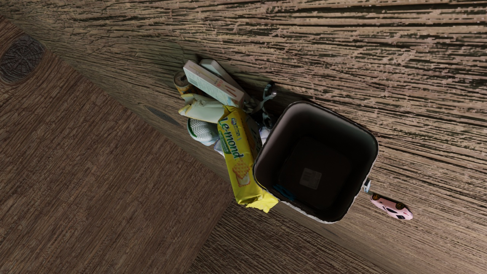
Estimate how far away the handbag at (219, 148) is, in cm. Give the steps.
Edges: (213, 148), (270, 131)
Physical size ~ 17.4 cm
Size in the image = sqrt((270 - 213)**2 + (148 - 131)**2) = 59 px
Focal length ~ 350 px
Depth = focal length * physical size / size in the image = 350 * 17.4 / 59 = 103.2 cm
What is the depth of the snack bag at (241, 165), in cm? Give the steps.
Edges: (230, 106), (259, 209)
Physical size ~ 25.0 cm
Size in the image = sqrt((259 - 230)**2 + (209 - 106)**2) = 107 px
Depth = focal length * physical size / size in the image = 350 * 25.0 / 107 = 81.8 cm
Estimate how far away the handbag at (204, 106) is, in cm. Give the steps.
Edges: (181, 97), (224, 108)
Physical size ~ 12.0 cm
Size in the image = sqrt((224 - 181)**2 + (108 - 97)**2) = 44 px
Depth = focal length * physical size / size in the image = 350 * 12.0 / 44 = 95.5 cm
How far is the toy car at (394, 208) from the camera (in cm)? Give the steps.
Edges: (370, 200), (412, 215)
Physical size ~ 12.5 cm
Size in the image = sqrt((412 - 370)**2 + (215 - 200)**2) = 45 px
Depth = focal length * physical size / size in the image = 350 * 12.5 / 45 = 97.2 cm
